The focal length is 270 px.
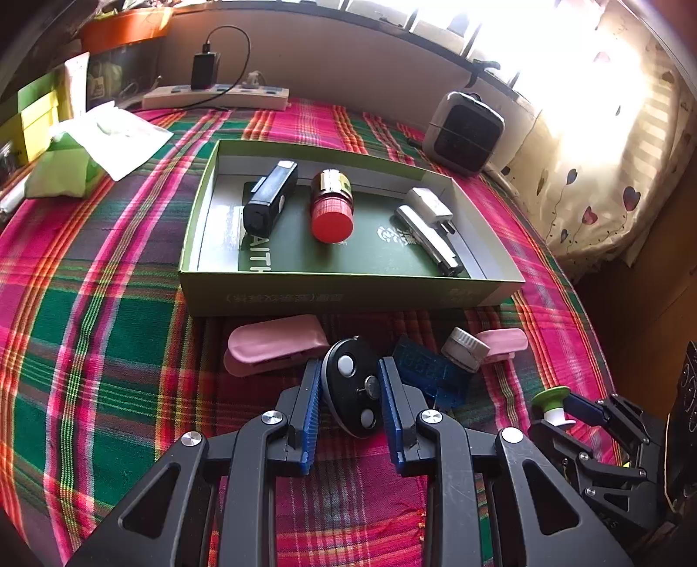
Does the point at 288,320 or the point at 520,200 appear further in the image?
the point at 520,200

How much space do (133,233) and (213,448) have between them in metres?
0.160

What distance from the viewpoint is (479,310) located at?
0.201 meters

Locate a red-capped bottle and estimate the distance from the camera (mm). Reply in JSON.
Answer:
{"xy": [332, 207], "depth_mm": 166}

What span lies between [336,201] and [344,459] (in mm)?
152

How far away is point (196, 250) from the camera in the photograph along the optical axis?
0.135 metres

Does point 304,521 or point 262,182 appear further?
point 262,182

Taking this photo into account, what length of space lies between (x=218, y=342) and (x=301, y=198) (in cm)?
13.7

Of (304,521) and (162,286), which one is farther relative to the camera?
(162,286)

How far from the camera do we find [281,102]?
335mm

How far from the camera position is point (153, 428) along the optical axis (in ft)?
0.289

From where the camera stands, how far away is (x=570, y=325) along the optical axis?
251 mm

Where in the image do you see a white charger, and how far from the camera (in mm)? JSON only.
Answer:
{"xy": [429, 205], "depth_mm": 230}

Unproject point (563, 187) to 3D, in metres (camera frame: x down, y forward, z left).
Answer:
(-0.254, 0.436, -0.505)

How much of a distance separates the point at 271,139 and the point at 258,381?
0.873 feet

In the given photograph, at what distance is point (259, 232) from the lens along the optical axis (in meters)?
0.167

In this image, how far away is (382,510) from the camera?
0.323 ft

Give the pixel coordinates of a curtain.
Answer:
(610,175)

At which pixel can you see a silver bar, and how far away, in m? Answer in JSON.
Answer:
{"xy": [429, 240], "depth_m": 0.214}

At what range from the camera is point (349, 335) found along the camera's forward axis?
5.98 inches

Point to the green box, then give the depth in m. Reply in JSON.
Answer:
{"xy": [349, 292], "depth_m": 0.137}

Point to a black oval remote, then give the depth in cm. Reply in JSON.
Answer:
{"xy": [354, 386], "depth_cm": 11.0}

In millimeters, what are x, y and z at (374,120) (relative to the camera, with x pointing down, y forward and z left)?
(-349, 450, -54)
